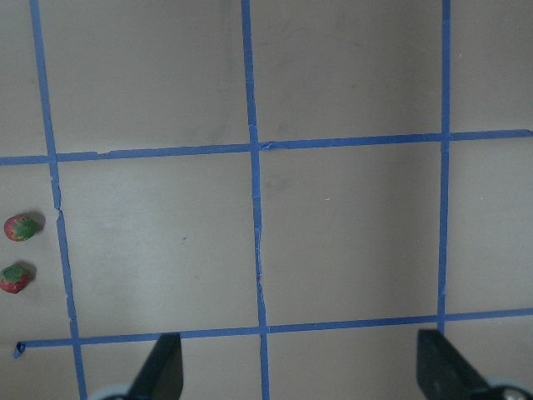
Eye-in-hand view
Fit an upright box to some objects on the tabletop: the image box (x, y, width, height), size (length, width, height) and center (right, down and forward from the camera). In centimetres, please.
- red strawberry: [4, 214, 33, 28], [2.9, 2.7, 3.0], [-29.2, 3.2, 46.3] cm

